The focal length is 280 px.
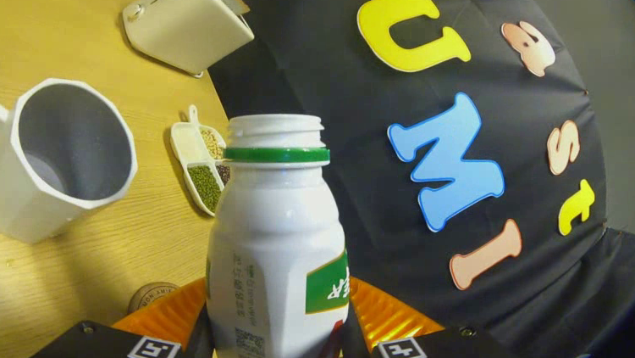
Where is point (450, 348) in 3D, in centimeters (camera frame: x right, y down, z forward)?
(4.6, 6.3, 6.6)

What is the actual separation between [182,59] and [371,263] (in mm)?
714

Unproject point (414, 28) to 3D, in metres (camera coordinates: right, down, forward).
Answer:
(0.271, -0.443, 0.598)

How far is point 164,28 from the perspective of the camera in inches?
11.96

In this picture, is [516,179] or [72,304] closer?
[72,304]

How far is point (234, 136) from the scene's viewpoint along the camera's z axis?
0.295 ft

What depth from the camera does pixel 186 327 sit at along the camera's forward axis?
3.32 inches

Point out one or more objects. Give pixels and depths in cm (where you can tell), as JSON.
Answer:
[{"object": "bottle", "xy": [276, 259], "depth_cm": 8.1}, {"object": "table", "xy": [13, 4]}, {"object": "cup", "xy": [61, 157]}, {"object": "small disc", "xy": [153, 294]}]

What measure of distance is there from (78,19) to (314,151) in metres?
0.42

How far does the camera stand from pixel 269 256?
8.1 cm

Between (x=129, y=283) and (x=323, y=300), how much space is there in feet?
0.60

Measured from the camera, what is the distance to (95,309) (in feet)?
0.43

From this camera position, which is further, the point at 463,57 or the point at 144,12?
the point at 463,57

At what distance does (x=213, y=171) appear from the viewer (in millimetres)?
377

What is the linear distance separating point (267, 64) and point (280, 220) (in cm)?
67.2

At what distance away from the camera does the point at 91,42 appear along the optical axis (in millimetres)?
235

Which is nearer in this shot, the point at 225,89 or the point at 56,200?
the point at 56,200

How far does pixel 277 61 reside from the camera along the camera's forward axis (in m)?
0.64
